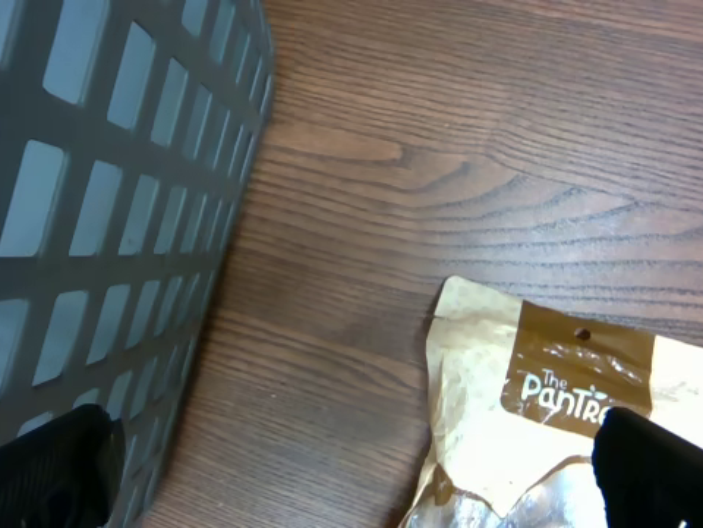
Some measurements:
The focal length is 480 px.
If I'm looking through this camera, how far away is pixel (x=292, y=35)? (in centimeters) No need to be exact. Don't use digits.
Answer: twenty-nine centimetres
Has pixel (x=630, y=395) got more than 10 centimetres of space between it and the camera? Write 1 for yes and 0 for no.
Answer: 1
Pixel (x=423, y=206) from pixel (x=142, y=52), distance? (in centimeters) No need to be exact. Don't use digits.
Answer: eighteen centimetres
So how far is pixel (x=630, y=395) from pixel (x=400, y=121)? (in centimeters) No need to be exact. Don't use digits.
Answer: nineteen centimetres
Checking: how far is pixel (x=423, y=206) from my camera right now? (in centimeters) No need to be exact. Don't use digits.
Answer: twenty-eight centimetres
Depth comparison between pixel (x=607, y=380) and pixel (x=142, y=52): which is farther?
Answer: pixel (x=607, y=380)
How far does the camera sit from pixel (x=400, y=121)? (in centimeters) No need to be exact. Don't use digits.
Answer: twenty-eight centimetres
